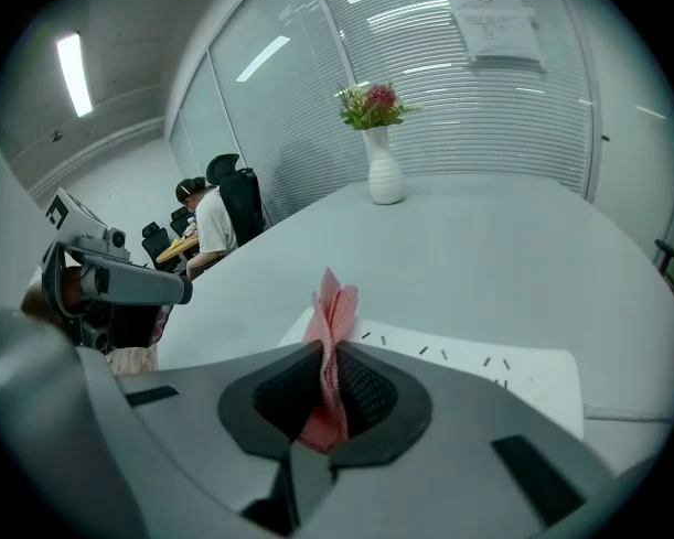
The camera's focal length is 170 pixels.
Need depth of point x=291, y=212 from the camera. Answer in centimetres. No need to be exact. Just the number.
136
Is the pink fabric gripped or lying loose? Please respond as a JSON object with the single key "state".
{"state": "gripped"}
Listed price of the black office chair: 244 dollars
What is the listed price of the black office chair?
244 dollars
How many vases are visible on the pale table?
One vase
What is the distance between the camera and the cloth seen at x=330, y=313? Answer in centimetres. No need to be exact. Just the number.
10
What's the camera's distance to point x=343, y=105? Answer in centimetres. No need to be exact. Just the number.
29
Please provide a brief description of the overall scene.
The photo shows an office-like room with a pale table, a floral decoration and glass partitions fitted with blinds. In the background, a person in a white top sits at another table near dark office chairs. Gripper equipment occupies the foreground and the left side of the view.
